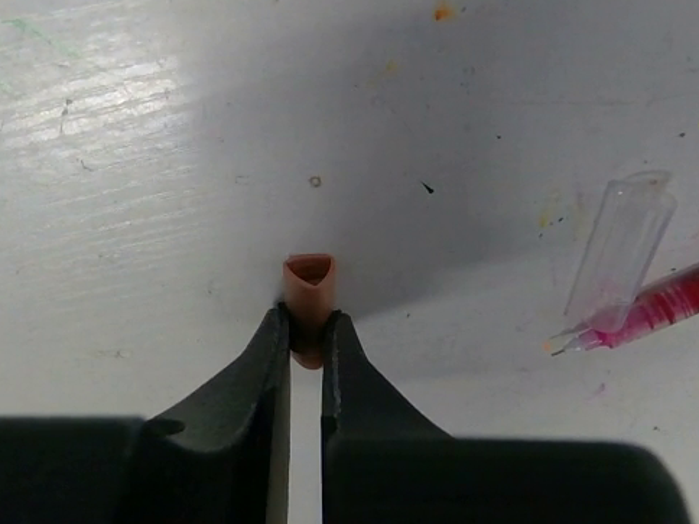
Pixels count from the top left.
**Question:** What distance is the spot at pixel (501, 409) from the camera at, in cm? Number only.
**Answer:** 18.6

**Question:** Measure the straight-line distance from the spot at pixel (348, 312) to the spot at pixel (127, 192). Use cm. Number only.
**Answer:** 6.4

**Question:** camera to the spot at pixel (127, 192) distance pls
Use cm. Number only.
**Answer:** 12.3

